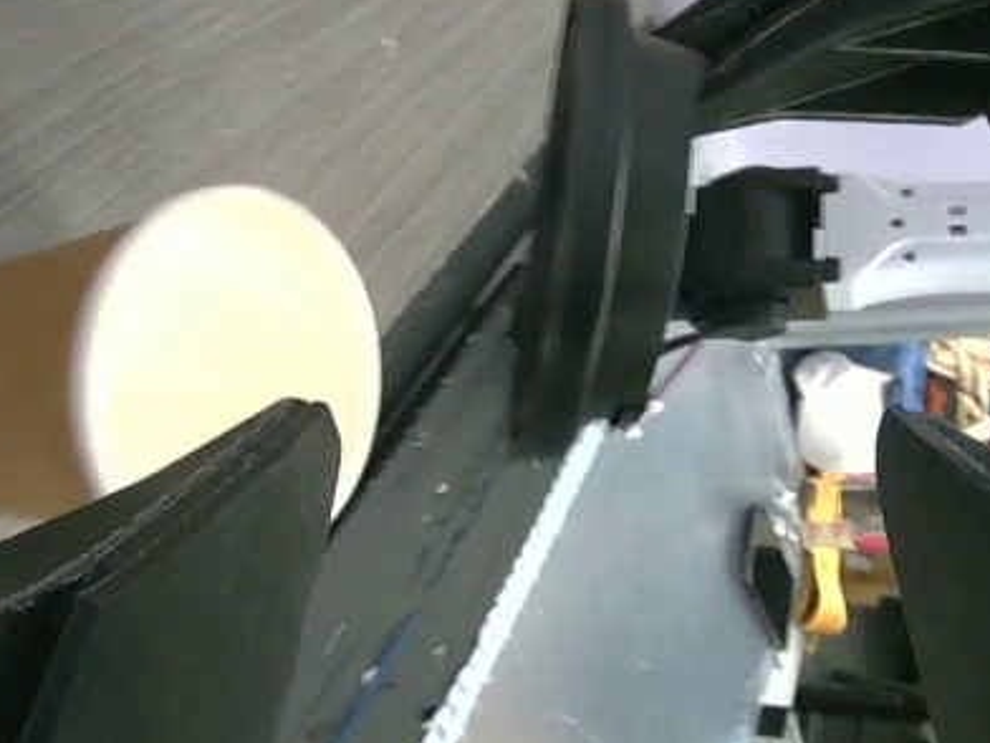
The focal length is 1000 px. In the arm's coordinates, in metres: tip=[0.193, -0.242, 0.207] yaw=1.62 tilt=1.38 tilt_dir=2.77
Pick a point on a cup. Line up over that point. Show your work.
Cup: pixel (54, 377)
Going straight down, the gripper lands at: (80, 445)
Gap right in the image ≈ -0.008 m
Gap up in the image ≈ 0.012 m
Image right, in the arm's axes = (cos(yaw), sin(yaw)) = (cos(1.62), sin(1.62)) = (-0.049, 0.999)
Image up, in the arm's axes = (-sin(yaw), cos(yaw)) = (-0.999, -0.049)
Move = gap right × image right + gap up × image up = -0.008 × (-0.049, 0.999) + 0.012 × (-0.999, -0.049) = (-0.012, -0.009) m
New position = tip + move = (0.193, -0.242) + (-0.012, -0.009) = (0.181, -0.251) m
Length of the move = √((-0.012)² + (-0.009)²) = 0.015 m
Lined up before the move (within 0.02 m)? 0.015 < 0.02, so yes
